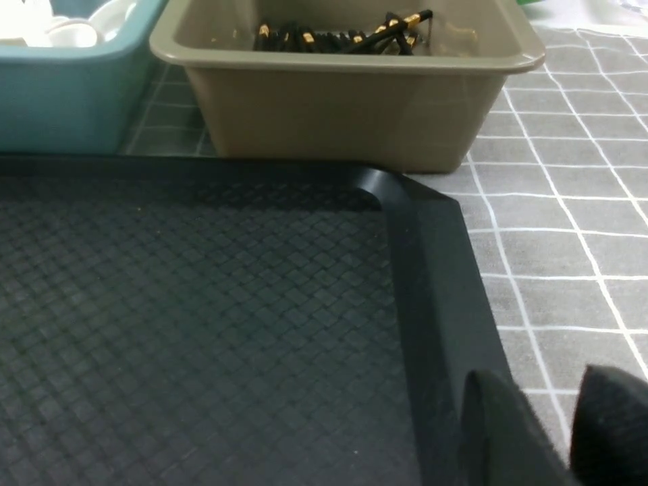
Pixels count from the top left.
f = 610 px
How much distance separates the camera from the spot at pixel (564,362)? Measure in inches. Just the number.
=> 11.7
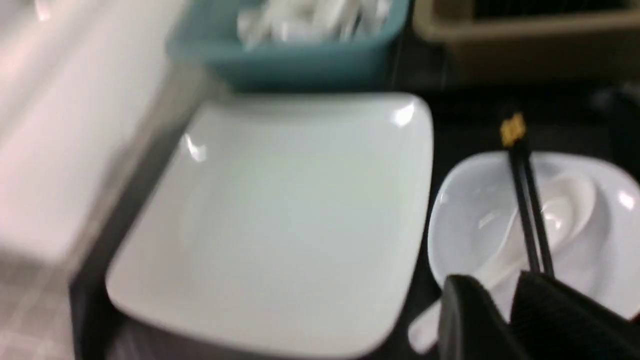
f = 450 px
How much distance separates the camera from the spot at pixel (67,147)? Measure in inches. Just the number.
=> 16.1
